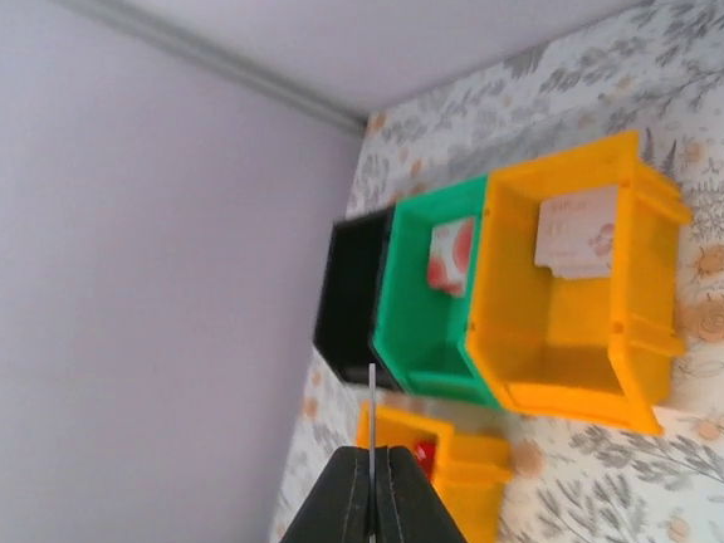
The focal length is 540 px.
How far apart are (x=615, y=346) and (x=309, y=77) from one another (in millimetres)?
569

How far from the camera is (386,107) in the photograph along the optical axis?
0.76 meters

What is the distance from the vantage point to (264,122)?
754mm

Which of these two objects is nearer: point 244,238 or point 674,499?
point 674,499

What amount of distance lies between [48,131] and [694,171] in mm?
645

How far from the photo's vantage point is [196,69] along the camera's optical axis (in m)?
0.70

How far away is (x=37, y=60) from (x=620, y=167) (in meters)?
0.62

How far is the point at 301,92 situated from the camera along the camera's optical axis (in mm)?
764

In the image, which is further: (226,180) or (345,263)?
(226,180)

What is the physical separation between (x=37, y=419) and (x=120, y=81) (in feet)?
1.35

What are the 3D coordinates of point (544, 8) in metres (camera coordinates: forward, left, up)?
(0.481, -0.163, 0.235)

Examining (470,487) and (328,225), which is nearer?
(470,487)

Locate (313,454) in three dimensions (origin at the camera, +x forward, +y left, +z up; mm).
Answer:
(683, 62, -233)

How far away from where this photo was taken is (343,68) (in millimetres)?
684

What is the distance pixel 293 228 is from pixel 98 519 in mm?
449

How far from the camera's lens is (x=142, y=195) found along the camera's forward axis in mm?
674

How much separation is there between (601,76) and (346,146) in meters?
0.43

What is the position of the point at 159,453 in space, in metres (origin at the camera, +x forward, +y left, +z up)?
(0.693, 0.262, -0.235)

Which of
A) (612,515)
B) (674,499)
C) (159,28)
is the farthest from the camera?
(159,28)

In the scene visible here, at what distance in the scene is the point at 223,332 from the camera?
73.2 centimetres

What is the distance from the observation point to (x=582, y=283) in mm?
414

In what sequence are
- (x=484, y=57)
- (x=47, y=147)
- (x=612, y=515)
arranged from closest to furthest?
(x=612, y=515)
(x=484, y=57)
(x=47, y=147)

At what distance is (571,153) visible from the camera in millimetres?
360
